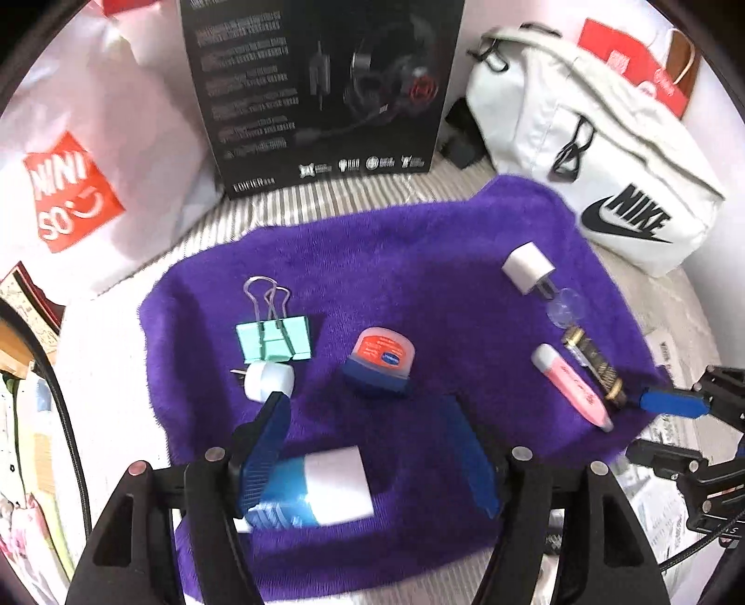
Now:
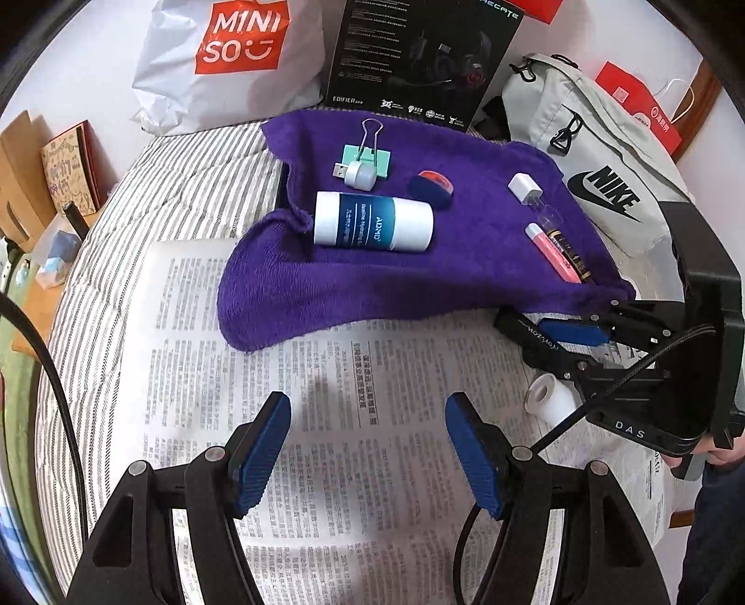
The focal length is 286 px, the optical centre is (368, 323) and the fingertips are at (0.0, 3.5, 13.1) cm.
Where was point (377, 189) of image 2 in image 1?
[302, 387]
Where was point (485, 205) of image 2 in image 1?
[470, 340]
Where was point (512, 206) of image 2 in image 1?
[512, 312]
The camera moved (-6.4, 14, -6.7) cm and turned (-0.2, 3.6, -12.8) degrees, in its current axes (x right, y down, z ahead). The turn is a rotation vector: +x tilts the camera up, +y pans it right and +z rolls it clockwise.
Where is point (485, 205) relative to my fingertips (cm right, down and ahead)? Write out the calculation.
In image 1: (470, 340)
Lens distortion: too large to triangulate
Depth ≈ 25.1 cm
Right of the camera ≈ 11.7 cm
Down from the camera ≈ -11.7 cm
Offset = (right, down, depth) − fingertips = (11.7, -11.7, 25.1) − (0.0, 3.5, 13.1) = (11.7, -15.2, 12.0) cm
Between the fingers? no
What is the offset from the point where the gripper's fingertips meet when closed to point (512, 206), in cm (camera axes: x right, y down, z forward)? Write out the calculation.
In image 1: (512, 312)
Lens distortion: too large to triangulate
Depth ≈ 26.4 cm
Right of the camera ≈ 15.7 cm
Down from the camera ≈ -12.7 cm
Offset = (right, down, depth) − fingertips = (15.7, -12.7, 26.4) − (0.0, 3.5, 13.1) = (15.7, -16.2, 13.3) cm
Between the fingers? no
